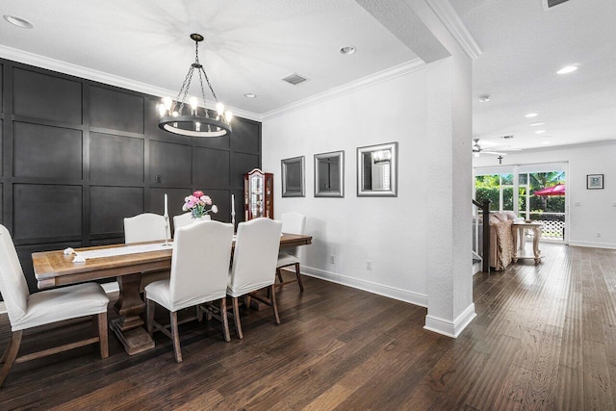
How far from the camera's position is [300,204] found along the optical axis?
4711 mm

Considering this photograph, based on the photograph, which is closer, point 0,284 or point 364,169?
point 0,284

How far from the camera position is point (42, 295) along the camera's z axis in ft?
7.14

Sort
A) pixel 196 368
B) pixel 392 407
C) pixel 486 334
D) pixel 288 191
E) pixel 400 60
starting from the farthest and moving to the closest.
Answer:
pixel 288 191 > pixel 400 60 > pixel 486 334 > pixel 196 368 > pixel 392 407

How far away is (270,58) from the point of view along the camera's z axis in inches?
124

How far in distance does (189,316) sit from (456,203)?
9.44 feet

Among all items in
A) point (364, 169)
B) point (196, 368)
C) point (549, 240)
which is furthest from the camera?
point (549, 240)

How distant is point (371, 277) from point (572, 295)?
2.54 metres

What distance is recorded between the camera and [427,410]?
5.39 feet

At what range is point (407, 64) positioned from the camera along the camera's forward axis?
3219mm

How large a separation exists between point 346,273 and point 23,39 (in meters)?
4.45

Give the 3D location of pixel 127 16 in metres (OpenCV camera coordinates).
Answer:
(-1.56, -1.63, 2.44)

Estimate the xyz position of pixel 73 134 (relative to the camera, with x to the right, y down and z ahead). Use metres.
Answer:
(-2.85, -0.87, 3.44)

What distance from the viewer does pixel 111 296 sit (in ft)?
11.6

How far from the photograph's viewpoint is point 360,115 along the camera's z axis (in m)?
3.80

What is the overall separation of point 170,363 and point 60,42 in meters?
3.30

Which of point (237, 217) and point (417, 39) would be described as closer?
point (417, 39)

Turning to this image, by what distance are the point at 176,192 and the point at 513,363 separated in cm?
439

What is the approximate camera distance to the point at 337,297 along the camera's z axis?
11.4ft

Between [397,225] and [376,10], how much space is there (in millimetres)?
2290

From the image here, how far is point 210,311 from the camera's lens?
2.76 metres

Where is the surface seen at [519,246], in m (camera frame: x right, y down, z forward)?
(4.62, 0.91, 6.19)

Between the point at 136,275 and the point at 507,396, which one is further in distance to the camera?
the point at 136,275
